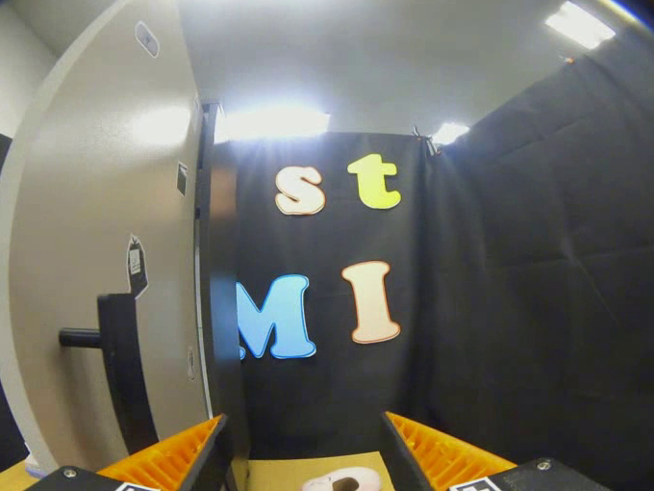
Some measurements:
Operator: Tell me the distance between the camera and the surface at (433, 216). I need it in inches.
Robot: 44.1 inches.
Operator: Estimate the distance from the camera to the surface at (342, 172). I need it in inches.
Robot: 47.3 inches.
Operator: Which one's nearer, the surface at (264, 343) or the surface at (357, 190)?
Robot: The surface at (264, 343).
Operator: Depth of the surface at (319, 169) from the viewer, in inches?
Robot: 47.0 inches.
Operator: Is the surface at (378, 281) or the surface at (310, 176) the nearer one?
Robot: The surface at (378, 281).
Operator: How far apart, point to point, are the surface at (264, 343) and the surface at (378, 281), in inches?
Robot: 17.4 inches.
